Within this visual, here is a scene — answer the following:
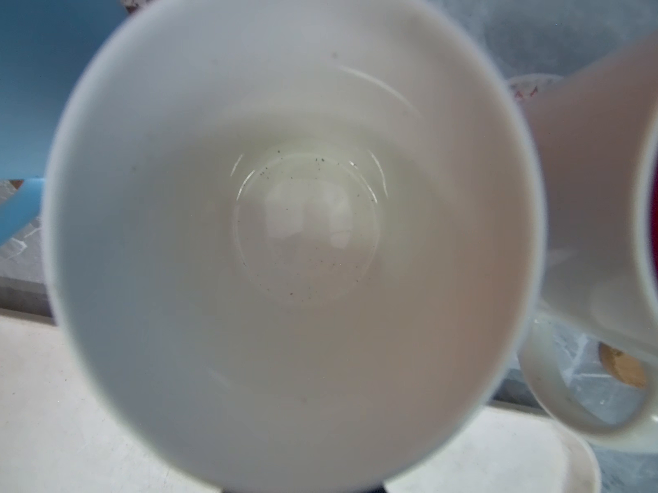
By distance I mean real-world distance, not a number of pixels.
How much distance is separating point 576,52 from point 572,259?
4.91 inches

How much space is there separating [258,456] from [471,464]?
0.494 ft

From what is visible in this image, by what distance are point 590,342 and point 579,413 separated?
7.0 centimetres

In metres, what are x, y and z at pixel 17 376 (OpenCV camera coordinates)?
(-0.170, 0.067, 0.141)

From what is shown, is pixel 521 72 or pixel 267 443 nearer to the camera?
pixel 267 443

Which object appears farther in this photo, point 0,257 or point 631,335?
point 0,257

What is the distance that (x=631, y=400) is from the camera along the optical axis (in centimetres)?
16.0

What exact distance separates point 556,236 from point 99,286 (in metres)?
0.108

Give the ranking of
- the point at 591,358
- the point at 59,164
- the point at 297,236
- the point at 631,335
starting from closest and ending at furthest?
1. the point at 59,164
2. the point at 631,335
3. the point at 297,236
4. the point at 591,358

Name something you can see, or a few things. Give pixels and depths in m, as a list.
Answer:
- red-inside cup [609,214]: 0.062 m
- lavender cup [297,214]: 0.126 m

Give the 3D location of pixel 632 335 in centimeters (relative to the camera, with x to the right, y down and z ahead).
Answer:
(6.7, 1.8, 6.7)

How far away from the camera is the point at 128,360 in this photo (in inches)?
2.18

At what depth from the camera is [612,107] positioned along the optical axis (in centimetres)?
6.5

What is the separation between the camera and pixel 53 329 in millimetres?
139

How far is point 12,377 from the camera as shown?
5.57 inches

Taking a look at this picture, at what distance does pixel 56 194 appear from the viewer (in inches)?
1.74

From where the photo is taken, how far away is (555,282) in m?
0.081

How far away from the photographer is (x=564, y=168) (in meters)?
0.073
